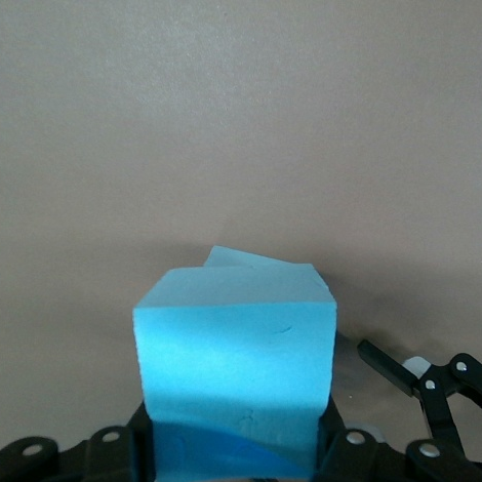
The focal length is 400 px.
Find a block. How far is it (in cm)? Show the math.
Pixel: (235, 332)
Endpoints: (141, 368), (331, 359)
Apparent size = √((331 - 141)² + (368 - 359)²) = 190 px
Physical size ≈ 5.6 cm
Depth = focal length × physical size / apparent size = 400 × 5.6 / 190 = 11.8 cm
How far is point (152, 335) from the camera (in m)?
0.11
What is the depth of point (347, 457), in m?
0.10
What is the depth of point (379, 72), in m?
0.22
